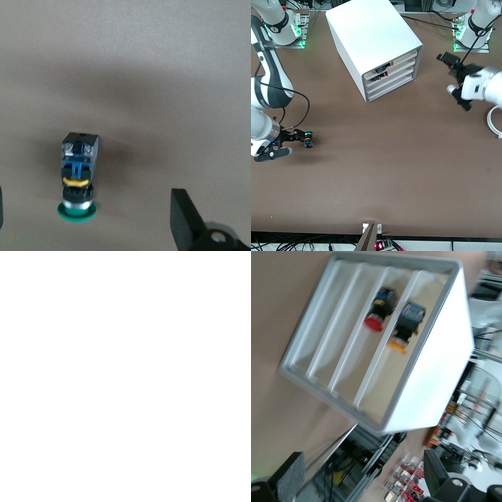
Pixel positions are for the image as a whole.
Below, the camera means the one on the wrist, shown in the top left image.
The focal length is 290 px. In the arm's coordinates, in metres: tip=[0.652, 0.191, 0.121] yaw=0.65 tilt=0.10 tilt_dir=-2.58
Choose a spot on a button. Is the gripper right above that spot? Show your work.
Button: at (79, 173)
Where the gripper would land: (108, 137)
Offset right in the picture: about -0.023 m
Offset up in the picture: about -0.023 m
Picture right, in the arm's axes = (cos(yaw), sin(yaw)) = (cos(0.65), sin(0.65)) = (0.796, 0.605)
Picture up, in the arm's axes = (-sin(yaw), cos(yaw)) = (-0.605, 0.796)
Move = offset right * picture right + offset up * picture up = -0.023 * (0.796, 0.605) + (-0.023) * (-0.605, 0.796) = (-0.004, -0.032) m
Goal = tip + move = (0.652, 0.191) + (-0.004, -0.032) = (0.648, 0.159) m
Length of the move = sqrt((-0.004)^2 + (-0.032)^2) = 0.032 m
Lined up (within 0.02 m)? 0.032 >= 0.02, so no
